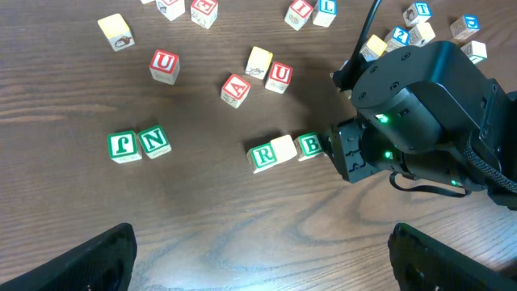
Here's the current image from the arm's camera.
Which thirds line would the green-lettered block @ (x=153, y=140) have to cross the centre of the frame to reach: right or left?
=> right
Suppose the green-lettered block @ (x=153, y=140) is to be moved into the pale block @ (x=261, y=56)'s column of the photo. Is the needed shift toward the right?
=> yes
